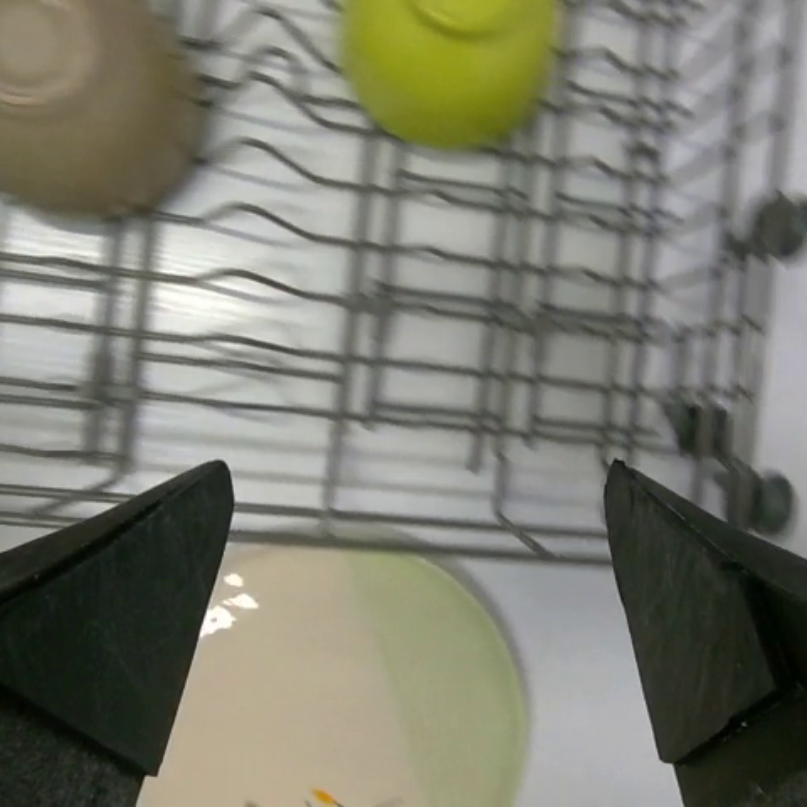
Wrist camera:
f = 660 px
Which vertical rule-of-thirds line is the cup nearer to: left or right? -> Left
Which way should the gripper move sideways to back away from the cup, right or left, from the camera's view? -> Right
